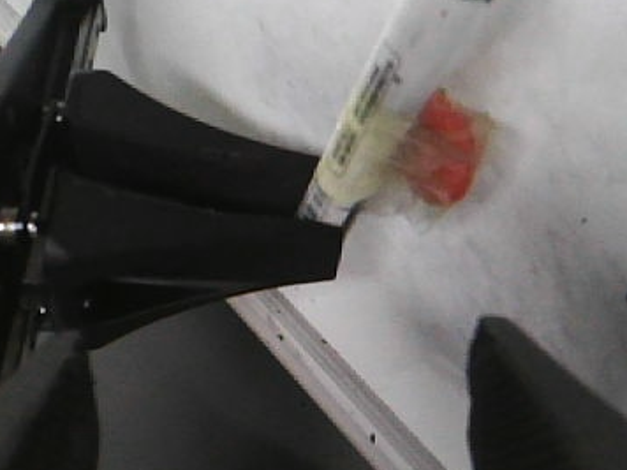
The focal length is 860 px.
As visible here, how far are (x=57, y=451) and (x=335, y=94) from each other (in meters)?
0.16

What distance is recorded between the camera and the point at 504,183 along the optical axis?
8.41 inches

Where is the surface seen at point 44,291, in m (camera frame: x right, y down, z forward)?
(-0.065, 0.014, 0.207)

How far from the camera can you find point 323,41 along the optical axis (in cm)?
24.0

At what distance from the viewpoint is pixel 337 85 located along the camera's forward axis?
241 millimetres

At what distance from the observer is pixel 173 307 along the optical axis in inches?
8.86

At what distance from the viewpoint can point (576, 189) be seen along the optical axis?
200 mm

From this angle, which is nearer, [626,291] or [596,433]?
[596,433]

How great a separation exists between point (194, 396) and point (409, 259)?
1031mm

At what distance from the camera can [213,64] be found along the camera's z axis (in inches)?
10.98

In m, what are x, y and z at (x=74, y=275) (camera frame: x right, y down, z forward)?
(-0.056, 0.009, 0.201)

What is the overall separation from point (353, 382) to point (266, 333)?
36 mm

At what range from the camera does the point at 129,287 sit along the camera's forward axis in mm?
221

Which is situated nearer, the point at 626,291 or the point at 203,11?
the point at 626,291

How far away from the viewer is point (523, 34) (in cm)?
19.6

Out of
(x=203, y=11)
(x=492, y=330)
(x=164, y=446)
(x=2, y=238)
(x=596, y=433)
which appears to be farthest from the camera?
(x=164, y=446)

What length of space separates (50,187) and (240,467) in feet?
3.40

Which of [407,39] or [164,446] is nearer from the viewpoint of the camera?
[407,39]

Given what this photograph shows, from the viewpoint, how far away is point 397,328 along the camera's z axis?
25.8 centimetres

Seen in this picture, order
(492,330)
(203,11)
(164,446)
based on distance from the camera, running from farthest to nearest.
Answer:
(164,446) > (203,11) > (492,330)

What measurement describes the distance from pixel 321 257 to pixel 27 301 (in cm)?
7.4

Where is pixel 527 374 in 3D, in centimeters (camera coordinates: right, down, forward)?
(2.3, 1.5, 9.7)

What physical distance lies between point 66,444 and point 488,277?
0.15 meters
